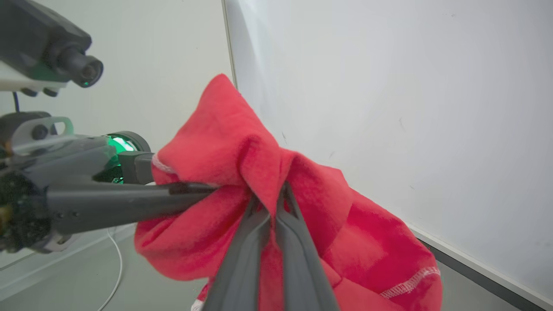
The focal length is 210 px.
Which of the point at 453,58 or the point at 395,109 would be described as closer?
the point at 453,58

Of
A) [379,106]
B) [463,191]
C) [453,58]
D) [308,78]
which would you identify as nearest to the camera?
[453,58]

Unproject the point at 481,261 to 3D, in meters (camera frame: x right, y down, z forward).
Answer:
(0.541, 0.233, 0.513)

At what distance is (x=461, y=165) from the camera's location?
478 mm

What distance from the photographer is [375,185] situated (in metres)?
0.707

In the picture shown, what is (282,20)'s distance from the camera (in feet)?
2.217

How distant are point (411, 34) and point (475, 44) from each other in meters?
0.130

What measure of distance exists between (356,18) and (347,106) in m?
0.238

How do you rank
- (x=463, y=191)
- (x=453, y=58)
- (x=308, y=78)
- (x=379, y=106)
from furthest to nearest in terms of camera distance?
(x=308, y=78) → (x=379, y=106) → (x=463, y=191) → (x=453, y=58)

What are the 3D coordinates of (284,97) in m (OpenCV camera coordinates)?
(0.038, -0.283, 0.787)

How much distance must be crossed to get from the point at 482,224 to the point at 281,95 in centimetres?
71.2

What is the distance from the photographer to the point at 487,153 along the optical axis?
42.7cm

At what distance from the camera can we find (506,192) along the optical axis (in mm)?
424

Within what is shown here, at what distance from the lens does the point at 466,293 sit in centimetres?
52.2

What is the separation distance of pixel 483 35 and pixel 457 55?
2.03 inches

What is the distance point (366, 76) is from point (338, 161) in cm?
31.9

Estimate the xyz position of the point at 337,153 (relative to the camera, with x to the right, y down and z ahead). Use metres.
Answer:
(0.237, -0.071, 0.794)

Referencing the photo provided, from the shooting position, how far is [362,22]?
53.7 cm

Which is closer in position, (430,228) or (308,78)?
(430,228)

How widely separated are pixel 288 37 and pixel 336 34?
18.5 cm

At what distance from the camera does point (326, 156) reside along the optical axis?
85.2 cm

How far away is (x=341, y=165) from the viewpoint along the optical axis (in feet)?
2.572

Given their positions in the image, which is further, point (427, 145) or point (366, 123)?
point (366, 123)
